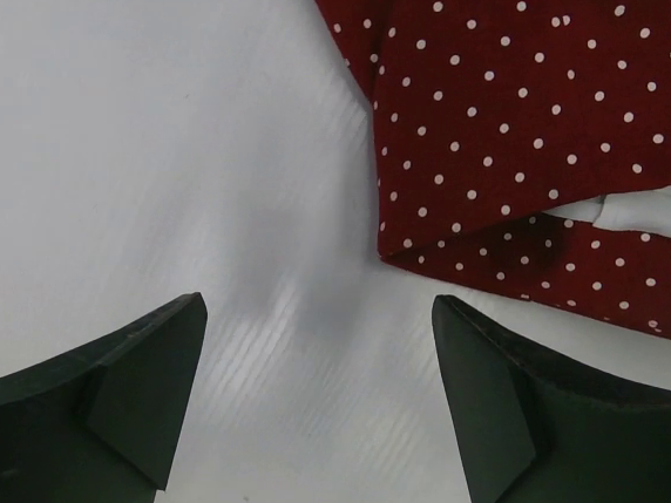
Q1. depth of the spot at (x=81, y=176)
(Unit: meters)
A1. 0.195 meters

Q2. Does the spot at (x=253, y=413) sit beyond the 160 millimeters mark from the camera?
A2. yes

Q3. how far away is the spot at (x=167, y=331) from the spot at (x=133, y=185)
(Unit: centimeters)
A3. 10.2 centimeters

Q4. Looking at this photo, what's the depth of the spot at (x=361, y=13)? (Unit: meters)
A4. 0.168 meters

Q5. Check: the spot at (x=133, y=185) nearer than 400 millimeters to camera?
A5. yes

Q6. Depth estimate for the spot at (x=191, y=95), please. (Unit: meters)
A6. 0.189 meters

